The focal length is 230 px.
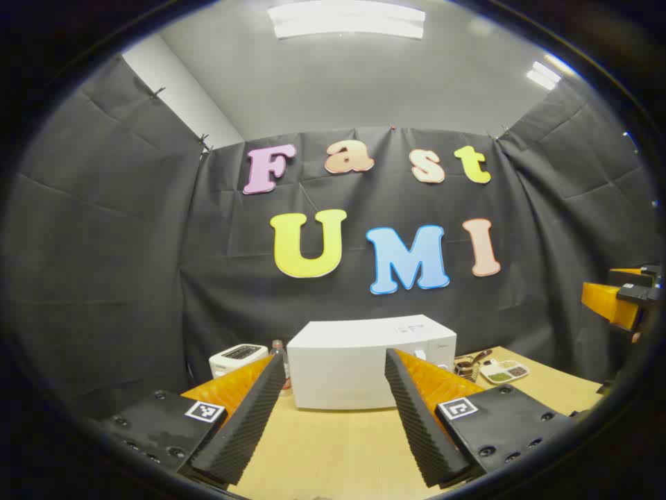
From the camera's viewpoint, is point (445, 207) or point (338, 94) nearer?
point (445, 207)

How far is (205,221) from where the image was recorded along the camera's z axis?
1.010 m

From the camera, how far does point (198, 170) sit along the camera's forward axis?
1.115m

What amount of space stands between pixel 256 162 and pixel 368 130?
69.3 cm

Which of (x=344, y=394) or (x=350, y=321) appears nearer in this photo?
(x=344, y=394)

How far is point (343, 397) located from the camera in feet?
1.583

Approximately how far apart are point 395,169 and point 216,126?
2033 millimetres

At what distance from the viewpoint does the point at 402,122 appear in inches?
83.29

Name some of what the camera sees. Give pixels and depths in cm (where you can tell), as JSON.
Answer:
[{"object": "wooden table", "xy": [332, 451]}, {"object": "small bottle", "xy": [279, 346], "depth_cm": 65.2}, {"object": "white microwave oven", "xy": [367, 364], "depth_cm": 48.3}, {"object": "white toaster", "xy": [237, 357], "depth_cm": 60.0}]

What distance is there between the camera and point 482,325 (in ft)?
2.733

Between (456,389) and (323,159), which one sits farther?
(323,159)

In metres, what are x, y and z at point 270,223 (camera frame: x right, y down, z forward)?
(-0.297, -0.144, 1.014)

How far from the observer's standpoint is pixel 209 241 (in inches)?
38.58

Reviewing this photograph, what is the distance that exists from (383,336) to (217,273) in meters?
0.795

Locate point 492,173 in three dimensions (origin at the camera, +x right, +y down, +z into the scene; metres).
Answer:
(0.994, -0.541, 1.039)

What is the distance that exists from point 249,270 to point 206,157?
2.979 feet

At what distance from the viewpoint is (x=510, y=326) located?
2.631 feet

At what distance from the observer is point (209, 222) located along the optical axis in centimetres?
100.9
